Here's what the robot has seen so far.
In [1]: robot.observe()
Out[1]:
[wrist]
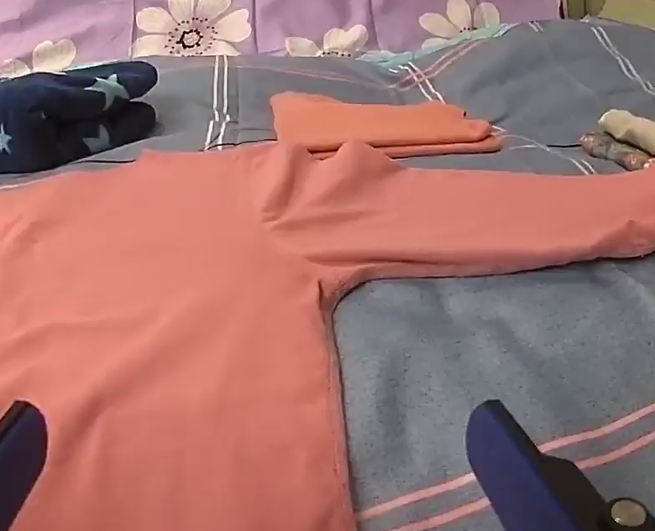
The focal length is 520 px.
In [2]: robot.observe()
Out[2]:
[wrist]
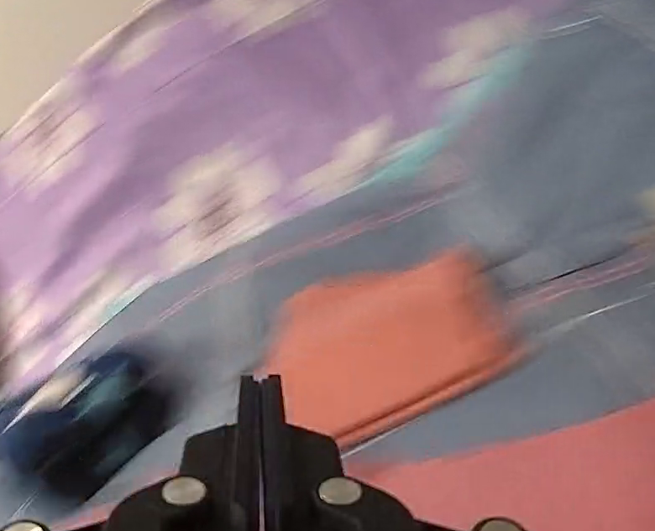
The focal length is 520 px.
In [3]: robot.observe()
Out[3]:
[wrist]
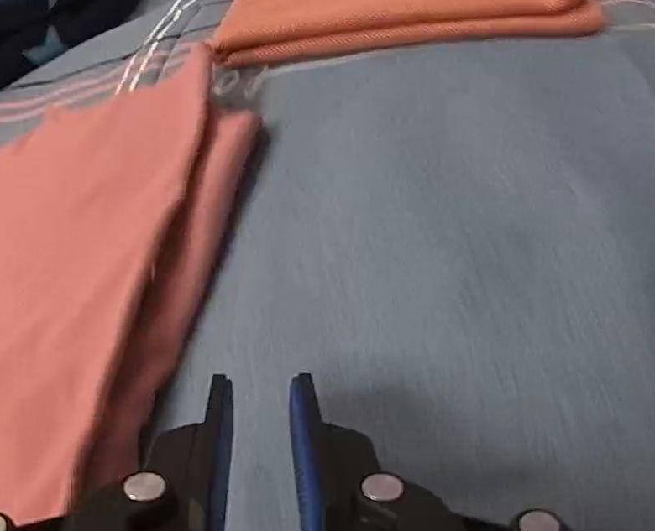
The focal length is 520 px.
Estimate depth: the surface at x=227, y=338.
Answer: Approximately 0.161 m
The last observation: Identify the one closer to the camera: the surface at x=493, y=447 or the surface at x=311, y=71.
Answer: The surface at x=493, y=447
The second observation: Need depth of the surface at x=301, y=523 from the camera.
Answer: Approximately 0.078 m
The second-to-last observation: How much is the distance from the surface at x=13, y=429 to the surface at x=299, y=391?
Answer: Approximately 0.307 m
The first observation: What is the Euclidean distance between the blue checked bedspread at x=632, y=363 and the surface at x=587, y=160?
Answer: Approximately 0.230 m
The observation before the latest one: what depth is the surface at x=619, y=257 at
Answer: Approximately 0.335 m
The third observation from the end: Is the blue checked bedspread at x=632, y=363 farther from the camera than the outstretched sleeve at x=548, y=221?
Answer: No
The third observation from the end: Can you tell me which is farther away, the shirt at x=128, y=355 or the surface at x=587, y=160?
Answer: The surface at x=587, y=160
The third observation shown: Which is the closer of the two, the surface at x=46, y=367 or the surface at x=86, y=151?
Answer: The surface at x=46, y=367
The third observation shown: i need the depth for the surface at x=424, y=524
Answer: Approximately 0.071 m
